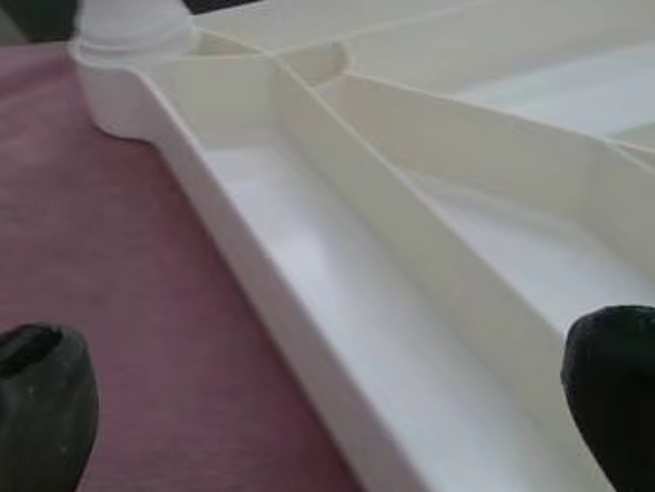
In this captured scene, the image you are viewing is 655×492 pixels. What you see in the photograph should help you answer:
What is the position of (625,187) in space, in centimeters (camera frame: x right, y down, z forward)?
(8.4, -1.7, 22.7)

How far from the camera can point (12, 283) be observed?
0.807 ft

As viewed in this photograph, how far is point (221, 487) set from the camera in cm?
18.2

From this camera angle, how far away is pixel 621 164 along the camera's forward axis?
0.744 feet

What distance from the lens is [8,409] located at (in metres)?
0.07

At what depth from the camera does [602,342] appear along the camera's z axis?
0.09m

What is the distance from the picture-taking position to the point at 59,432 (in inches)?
3.29

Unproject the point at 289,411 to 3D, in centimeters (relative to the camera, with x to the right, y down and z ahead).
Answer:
(-1.0, 4.3, 19.9)

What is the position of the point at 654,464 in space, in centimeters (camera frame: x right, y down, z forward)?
(3.5, 2.4, 8.4)

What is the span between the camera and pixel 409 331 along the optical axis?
21.5cm

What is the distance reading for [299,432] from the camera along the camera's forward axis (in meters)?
0.19

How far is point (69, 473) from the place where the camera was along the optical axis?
87mm

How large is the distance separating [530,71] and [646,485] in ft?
0.89

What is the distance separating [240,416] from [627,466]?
4.88 inches
